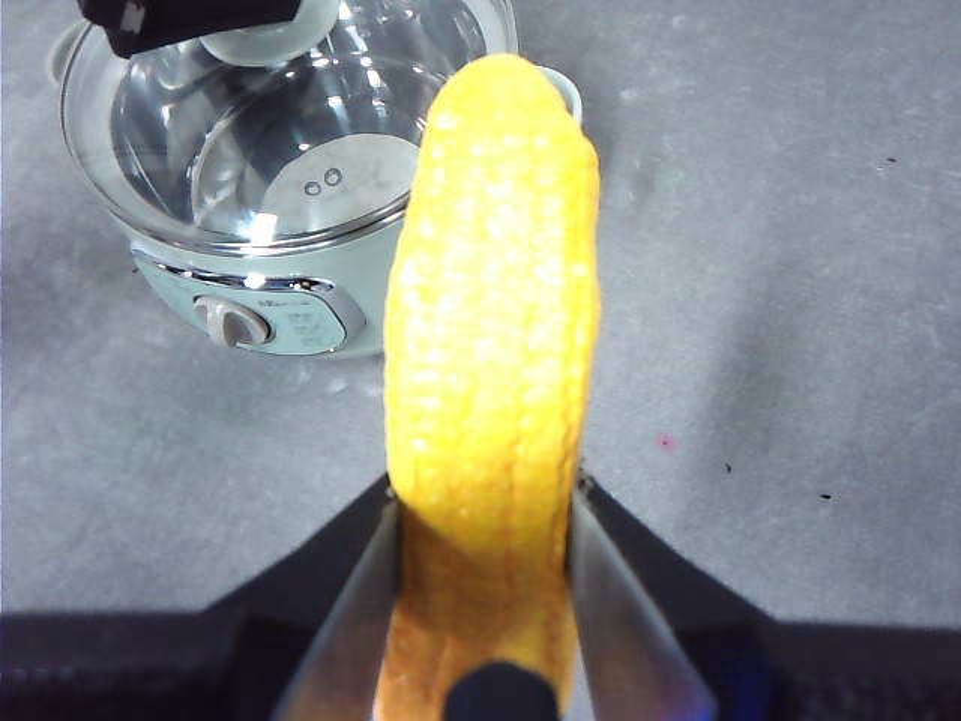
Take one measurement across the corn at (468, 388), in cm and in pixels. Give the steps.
Real span ~ 3.3 cm
Edges: (386, 386), (587, 391)
Span in pixels = sqrt((587 - 386)**2 + (391 - 386)**2) = 201 px
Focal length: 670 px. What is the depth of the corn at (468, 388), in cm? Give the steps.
Depth = focal length * real span / span in pixels = 670 * 3.3 / 201 = 11.0 cm
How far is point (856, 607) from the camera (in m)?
0.351
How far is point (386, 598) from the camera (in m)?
0.111
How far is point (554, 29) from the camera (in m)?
0.535
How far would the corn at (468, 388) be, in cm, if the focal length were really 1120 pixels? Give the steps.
Depth = focal length * real span / span in pixels = 1120 * 3.3 / 201 = 18.4 cm
